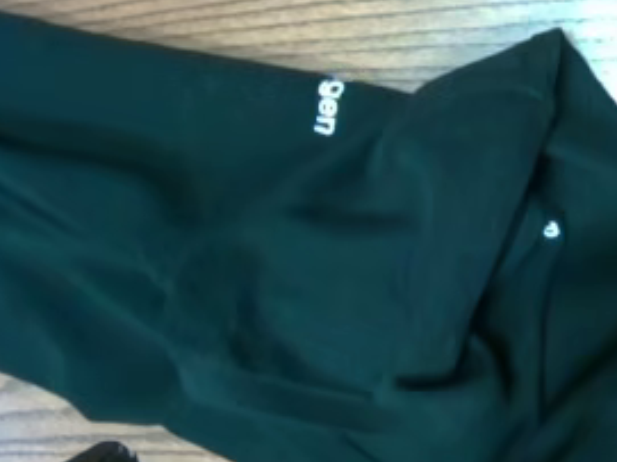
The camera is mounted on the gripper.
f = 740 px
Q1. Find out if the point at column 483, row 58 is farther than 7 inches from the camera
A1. yes

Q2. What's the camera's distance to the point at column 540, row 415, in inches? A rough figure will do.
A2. 11 inches, roughly.

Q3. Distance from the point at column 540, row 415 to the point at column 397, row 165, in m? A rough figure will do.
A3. Just about 0.12 meters.

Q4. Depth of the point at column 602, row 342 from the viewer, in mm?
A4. It's about 279 millimeters away.

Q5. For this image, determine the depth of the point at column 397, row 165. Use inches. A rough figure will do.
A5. Its depth is about 12 inches.

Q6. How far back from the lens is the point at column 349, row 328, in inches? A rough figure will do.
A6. 13 inches.

